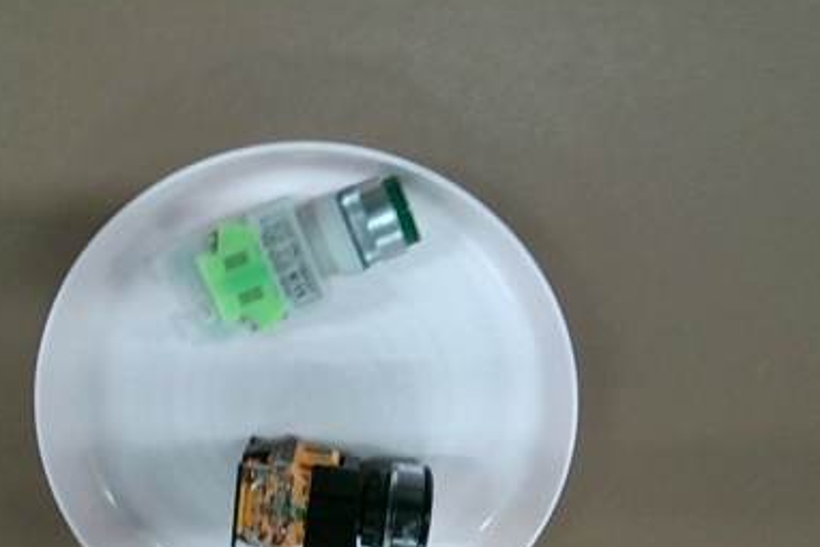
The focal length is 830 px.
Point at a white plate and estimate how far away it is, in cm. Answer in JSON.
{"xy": [436, 355], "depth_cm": 29.6}
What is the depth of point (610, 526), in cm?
31.6
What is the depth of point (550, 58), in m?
0.274
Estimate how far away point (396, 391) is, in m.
0.299
